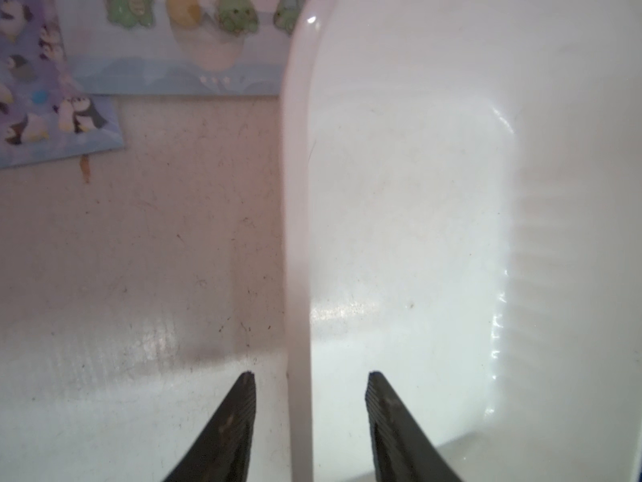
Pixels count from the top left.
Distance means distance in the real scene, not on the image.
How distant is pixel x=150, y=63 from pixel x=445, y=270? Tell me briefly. Estimated: 16.3 cm.
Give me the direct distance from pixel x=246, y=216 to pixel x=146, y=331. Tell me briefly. Around 6.2 cm, point to point.
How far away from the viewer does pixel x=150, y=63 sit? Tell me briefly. Close to 9.8 cm.
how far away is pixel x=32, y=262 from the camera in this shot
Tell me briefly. Maybe 9.5 cm.
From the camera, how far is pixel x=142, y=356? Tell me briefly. Its depth is about 11.2 cm.
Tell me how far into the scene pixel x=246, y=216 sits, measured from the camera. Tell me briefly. That's 11.9 cm.
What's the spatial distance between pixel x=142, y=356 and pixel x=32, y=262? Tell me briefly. Straight line: 5.2 cm.
